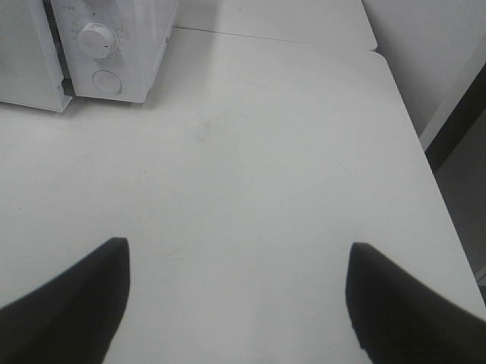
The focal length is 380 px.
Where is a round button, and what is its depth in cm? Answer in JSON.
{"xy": [107, 81], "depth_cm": 48.5}
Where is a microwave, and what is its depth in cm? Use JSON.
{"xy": [66, 48], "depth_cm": 45.4}
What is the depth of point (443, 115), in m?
0.603
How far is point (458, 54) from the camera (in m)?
0.557
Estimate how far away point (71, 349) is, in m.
0.075
